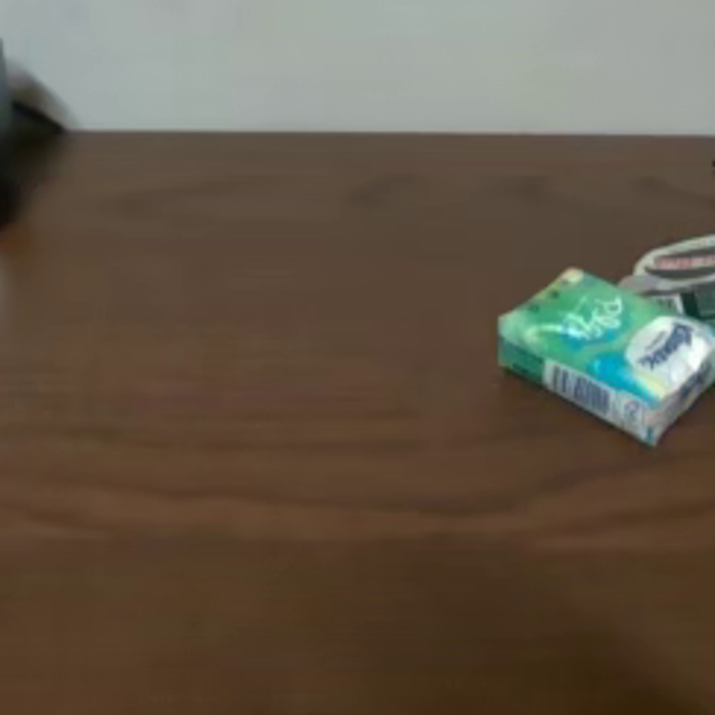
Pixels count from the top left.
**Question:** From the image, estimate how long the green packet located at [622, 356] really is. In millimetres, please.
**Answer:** Roughly 76 millimetres.

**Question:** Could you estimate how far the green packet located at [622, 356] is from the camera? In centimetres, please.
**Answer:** Roughly 36.5 centimetres.

